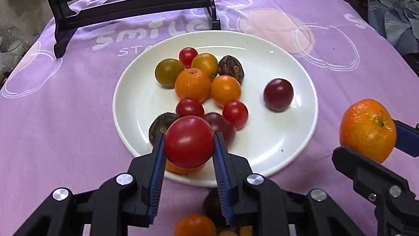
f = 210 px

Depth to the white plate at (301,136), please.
I'd estimate 19.6 centimetres.
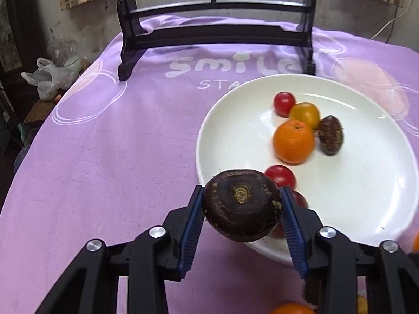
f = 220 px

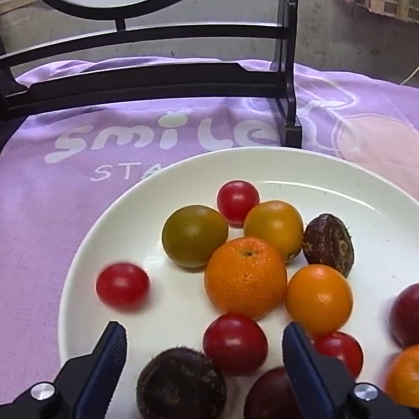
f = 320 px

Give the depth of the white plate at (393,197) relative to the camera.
The white plate at (393,197) sits about 21.5 centimetres away.
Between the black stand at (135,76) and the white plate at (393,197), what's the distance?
My estimate is 28.3 centimetres.
